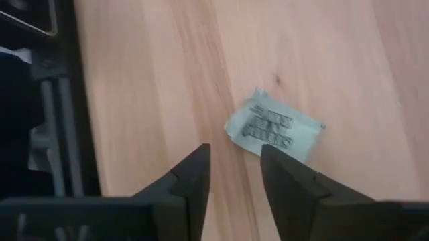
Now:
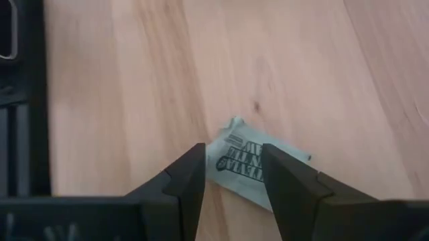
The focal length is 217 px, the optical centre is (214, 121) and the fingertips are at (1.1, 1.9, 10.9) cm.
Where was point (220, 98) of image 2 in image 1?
[245, 71]
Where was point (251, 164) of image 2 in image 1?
[272, 131]
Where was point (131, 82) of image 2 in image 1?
[161, 56]
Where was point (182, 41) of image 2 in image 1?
[208, 16]
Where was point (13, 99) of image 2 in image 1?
[55, 73]
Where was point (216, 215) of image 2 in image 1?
[241, 175]
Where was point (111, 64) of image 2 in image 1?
[141, 38]
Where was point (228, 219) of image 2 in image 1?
[251, 180]
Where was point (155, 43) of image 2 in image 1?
[182, 18]
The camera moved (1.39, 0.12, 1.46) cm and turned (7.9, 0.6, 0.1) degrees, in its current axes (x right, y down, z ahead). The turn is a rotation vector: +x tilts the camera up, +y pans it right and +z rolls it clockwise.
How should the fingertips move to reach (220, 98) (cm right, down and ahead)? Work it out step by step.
Same point in image 1: (245, 71)
Lens distortion: small
With the camera's turn undone = (245, 71) rotated by (-7.9, -0.6, -0.1) degrees = (242, 102)
Shift in x = 242 - 220 = 22 px
Pixels from centre = 242 - 214 = 28 px
Depth = (focal length × move right - pixels from centre × move ahead) / shift = (217 × 1.39 - 28 × 1.46) / 22 = (301.63 - 40.88) / 22 = 260.75 / 22 = 11.9 cm
Right of the camera = (x - centre x) × depth / focal length = (220 - 214) × 11.9 / 217 = 0.3 cm
Down from the camera = (y - centre y) × depth / focal length = (98 - 121) × 11.9 / 217 = -1.3 cm
Offset = (right, down, depth) - fingertips = (0.3, -1.3, 11.9) - (1.1, 1.9, 10.9) = (-0.8, -3.2, 1.0) cm
Between the fingers? no
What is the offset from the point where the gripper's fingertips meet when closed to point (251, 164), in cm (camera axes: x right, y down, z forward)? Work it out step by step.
Same point in image 1: (272, 131)
Lens distortion: small
With the camera's turn undone = (272, 131) rotated by (-7.9, -0.6, -0.1) degrees = (271, 161)
Shift in x = 271 - 251 = 20 px
Pixels from centre = 271 - 214 = 57 px
Depth = (focal length × move right - pixels from centre × move ahead) / shift = (217 × 1.39 - 57 × 1.46) / 20 = (301.63 - 83.22) / 20 = 218.41 / 20 = 10.9 cm
Right of the camera = (x - centre x) × depth / focal length = (251 - 214) × 10.9 / 217 = 1.9 cm
Down from the camera = (y - centre y) × depth / focal length = (164 - 121) × 10.9 / 217 = 2.2 cm
Offset = (right, down, depth) - fingertips = (1.9, 2.2, 10.9) - (1.1, 1.9, 10.9) = (0.8, 0.3, 0.0) cm
Between the fingers? yes
